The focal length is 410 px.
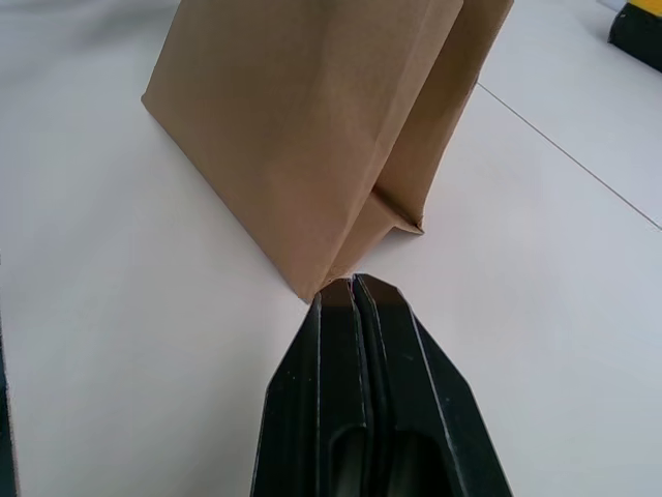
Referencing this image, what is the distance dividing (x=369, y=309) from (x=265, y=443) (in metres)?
0.029

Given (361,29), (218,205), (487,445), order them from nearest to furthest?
(487,445), (361,29), (218,205)

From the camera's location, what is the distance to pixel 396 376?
62 millimetres

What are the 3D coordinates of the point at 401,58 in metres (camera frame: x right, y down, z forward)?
(0.025, -0.062, 0.135)

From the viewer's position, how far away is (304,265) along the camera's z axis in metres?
0.190

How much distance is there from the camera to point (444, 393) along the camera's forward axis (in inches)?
2.40

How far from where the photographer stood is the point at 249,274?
0.203 meters

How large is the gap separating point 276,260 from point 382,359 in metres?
0.145

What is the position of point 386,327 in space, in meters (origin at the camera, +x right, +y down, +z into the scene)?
(0.010, 0.014, 0.070)

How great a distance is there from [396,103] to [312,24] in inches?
1.79

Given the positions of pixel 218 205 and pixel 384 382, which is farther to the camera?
pixel 218 205

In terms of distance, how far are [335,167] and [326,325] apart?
10.2 cm

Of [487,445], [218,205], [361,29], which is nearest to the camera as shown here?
[487,445]

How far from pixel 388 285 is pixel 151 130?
0.796 ft

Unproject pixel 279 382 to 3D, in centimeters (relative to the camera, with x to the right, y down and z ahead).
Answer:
(-0.7, 2.1, 6.3)

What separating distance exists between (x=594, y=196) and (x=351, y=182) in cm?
24.1

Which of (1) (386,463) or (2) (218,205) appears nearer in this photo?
(1) (386,463)

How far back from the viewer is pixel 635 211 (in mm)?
302

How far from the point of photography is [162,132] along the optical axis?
272 millimetres

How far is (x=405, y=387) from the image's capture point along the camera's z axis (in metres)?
0.060

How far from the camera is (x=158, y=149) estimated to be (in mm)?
260

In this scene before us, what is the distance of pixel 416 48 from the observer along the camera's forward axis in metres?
0.132
